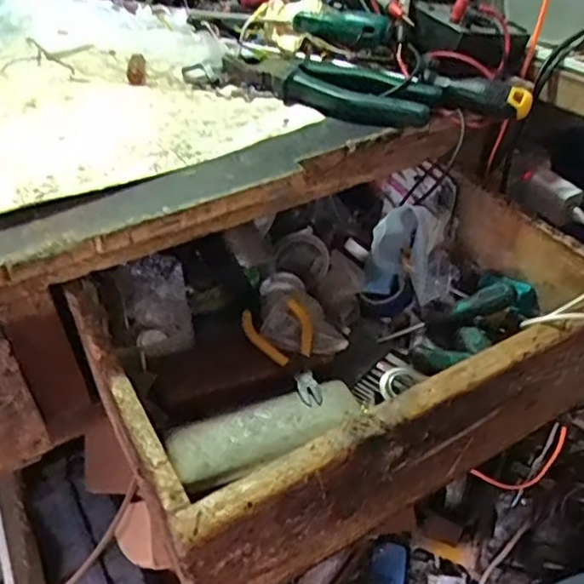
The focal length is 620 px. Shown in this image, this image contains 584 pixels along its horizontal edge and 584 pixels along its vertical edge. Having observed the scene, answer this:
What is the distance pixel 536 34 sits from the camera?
0.59 meters

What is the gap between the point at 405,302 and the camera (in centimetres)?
58.3

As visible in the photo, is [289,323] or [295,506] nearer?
[295,506]

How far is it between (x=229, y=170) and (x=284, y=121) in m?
0.09

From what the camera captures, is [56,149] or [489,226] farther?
[489,226]

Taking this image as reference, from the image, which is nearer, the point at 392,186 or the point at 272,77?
the point at 272,77

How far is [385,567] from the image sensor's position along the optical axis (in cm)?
102.7

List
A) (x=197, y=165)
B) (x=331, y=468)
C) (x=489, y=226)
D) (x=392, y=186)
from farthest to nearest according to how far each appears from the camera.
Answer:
(x=392, y=186)
(x=489, y=226)
(x=197, y=165)
(x=331, y=468)

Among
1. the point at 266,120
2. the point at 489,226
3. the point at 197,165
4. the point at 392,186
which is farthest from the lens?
the point at 392,186

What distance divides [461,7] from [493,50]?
0.174 ft

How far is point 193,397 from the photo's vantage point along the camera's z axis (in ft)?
1.60

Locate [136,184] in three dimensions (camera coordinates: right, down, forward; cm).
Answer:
(-11.0, -7.6, 43.6)

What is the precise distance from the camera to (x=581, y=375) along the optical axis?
508 mm

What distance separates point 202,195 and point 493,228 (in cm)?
29.4

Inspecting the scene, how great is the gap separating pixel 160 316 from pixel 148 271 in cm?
3.9

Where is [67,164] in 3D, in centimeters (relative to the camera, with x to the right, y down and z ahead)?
(-16.5, -9.4, 45.4)

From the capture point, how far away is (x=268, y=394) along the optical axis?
19.15 inches

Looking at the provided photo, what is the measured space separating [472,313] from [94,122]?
36.3 cm

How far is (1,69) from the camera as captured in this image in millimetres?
569

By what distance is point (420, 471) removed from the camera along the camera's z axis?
17.23 inches

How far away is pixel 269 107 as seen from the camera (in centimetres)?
52.3

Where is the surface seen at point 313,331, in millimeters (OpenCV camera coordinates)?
(18, 34, 523)

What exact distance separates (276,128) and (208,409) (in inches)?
9.11
